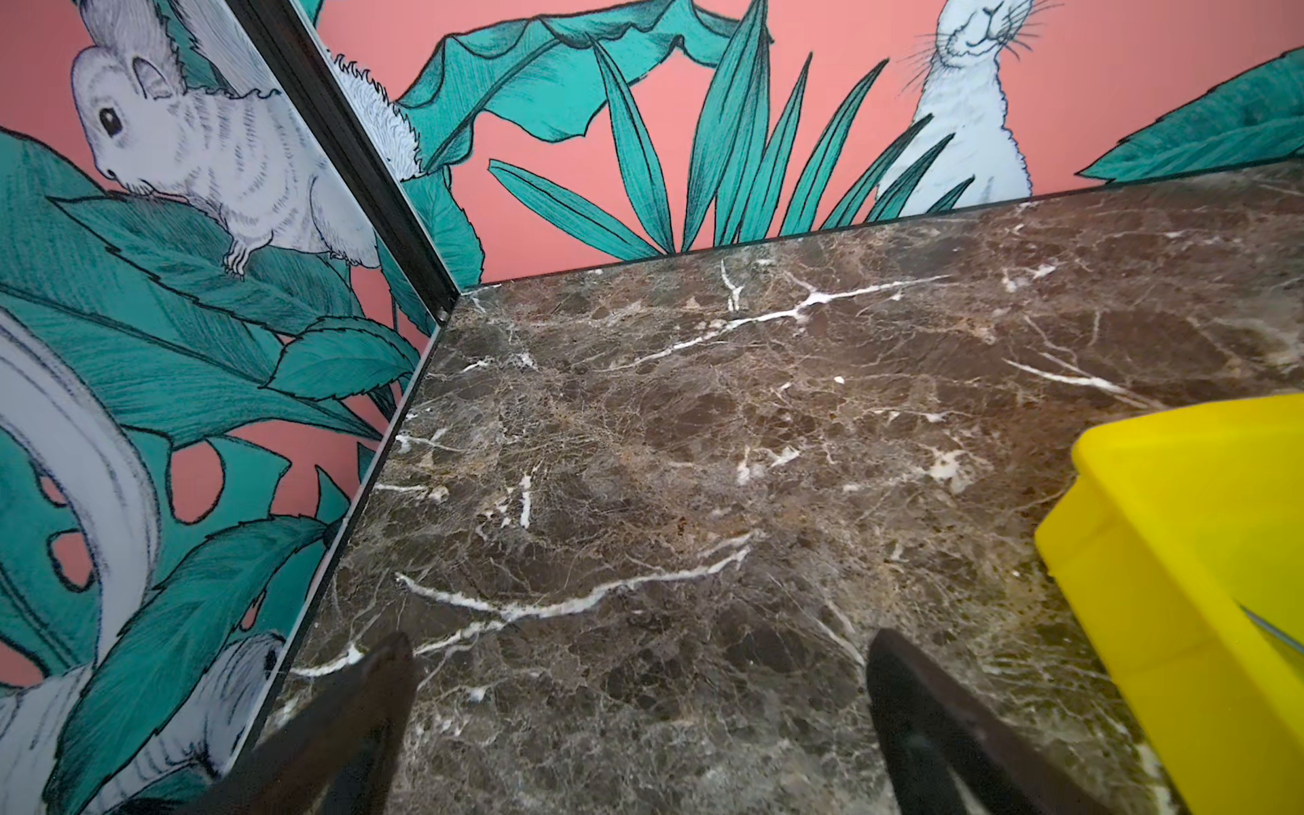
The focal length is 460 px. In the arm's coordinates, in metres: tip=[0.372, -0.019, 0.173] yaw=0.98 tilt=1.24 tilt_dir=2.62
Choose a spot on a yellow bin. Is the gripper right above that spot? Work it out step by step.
Yellow bin: pixel (1170, 541)
Spot straight below the gripper: (708, 771)
Gap right in the picture ≈ 0.171 m
Gap up in the picture ≈ 0.043 m
Picture right, in the arm's axes = (cos(yaw), sin(yaw)) = (cos(0.98), sin(0.98)) = (0.557, 0.830)
Picture up, in the arm's axes = (-sin(yaw), cos(yaw)) = (-0.830, 0.557)
Move = gap right × picture right + gap up × picture up = 0.171 × (0.557, 0.830) + 0.043 × (-0.830, 0.557) = (0.060, 0.166) m
New position = tip + move = (0.372, -0.019) + (0.060, 0.166) = (0.432, 0.147) m
Distance to move = √(0.060² + 0.166²) = 0.177 m
Lined up (within 0.02 m)? 0.177 ≥ 0.02, so no
